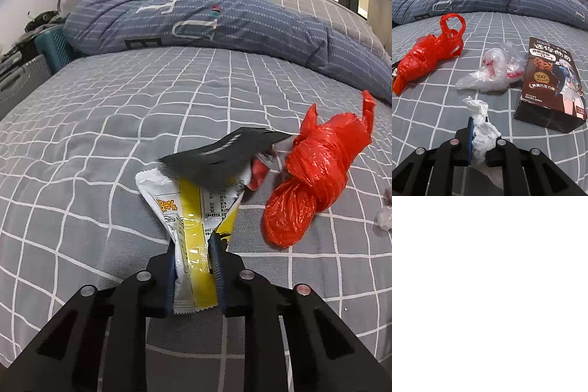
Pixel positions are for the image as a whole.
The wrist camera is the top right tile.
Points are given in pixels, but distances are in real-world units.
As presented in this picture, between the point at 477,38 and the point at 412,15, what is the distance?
29.48 inches

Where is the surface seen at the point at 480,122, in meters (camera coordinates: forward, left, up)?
(0.105, 0.009, -0.023)

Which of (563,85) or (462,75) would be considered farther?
(462,75)

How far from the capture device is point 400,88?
0.155m

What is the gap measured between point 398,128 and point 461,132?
4.80 inches

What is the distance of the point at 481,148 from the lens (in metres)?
0.082

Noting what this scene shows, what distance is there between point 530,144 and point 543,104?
52 mm

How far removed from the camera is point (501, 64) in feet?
0.449

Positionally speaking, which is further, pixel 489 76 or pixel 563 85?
pixel 489 76

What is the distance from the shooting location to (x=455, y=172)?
0.311ft

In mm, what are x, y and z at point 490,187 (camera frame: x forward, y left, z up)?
(86, -3, -91)

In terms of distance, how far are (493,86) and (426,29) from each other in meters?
0.497

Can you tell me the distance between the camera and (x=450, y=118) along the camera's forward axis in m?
0.138

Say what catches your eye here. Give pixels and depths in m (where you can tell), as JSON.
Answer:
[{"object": "crumpled white tissue", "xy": [476, 104], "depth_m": 0.116}, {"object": "clear plastic bag", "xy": [492, 74]}, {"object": "dark brown cookie box", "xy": [553, 77], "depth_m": 0.119}, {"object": "grey checked bedspread", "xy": [422, 120], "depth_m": 0.135}]

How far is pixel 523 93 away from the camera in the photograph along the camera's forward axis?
4.27 inches

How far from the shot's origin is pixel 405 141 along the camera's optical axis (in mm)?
113

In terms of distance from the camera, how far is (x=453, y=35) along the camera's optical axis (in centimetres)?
17.1

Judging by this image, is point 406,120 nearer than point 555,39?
Yes
